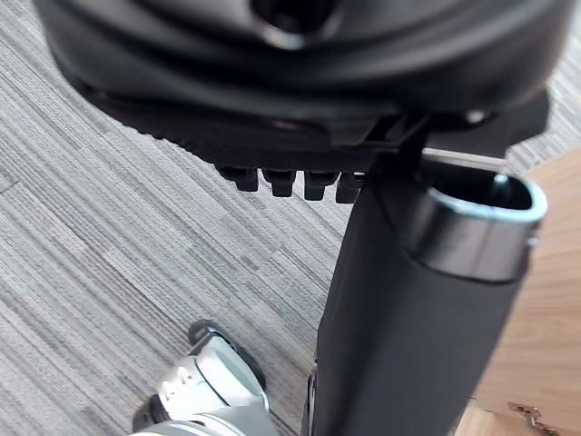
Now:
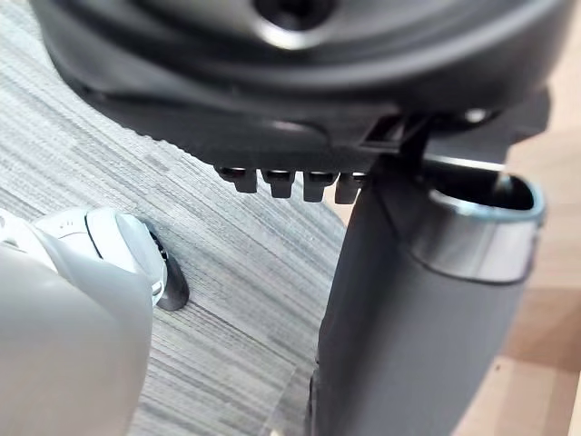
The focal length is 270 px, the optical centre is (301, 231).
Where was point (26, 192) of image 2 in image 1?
[146, 284]
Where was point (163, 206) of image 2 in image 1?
[249, 301]
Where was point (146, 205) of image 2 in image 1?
[235, 300]
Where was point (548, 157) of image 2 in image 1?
out of view
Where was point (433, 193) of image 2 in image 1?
on the gripper
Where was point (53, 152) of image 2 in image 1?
[172, 251]
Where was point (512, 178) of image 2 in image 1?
on the gripper
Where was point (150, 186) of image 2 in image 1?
[240, 282]
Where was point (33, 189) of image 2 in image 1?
[151, 281]
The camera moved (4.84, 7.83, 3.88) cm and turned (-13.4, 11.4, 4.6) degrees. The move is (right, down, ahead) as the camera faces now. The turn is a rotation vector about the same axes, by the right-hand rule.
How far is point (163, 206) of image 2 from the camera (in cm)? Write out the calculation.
Same point in image 1: (249, 301)
Lens distortion: small
With the camera's turn undone = (249, 301) rotated by (13.4, -11.4, -4.6) degrees = (197, 245)
Parallax in y = 245 - 206 = 39 px
Pixels from centre = 245 - 231 = 14 px
Depth = (focal length * move down - pixels from centre * move ahead) / parallax = (270 * 7.83 - 14 * 3.88) / 39 = (2114.1 - 54.32) / 39 = 2059.78 / 39 = 52.8 cm
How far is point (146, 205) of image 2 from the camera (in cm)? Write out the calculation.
Same point in image 1: (235, 300)
Lens distortion: small
With the camera's turn undone = (235, 300) rotated by (13.4, -11.4, -4.6) degrees = (181, 245)
Parallax in y = 245 - 205 = 40 px
Pixels from centre = 245 - 231 = 14 px
Depth = (focal length * move down - pixels from centre * move ahead) / parallax = (270 * 7.83 - 14 * 3.88) / 40 = (2114.1 - 54.32) / 40 = 2059.78 / 40 = 51.5 cm
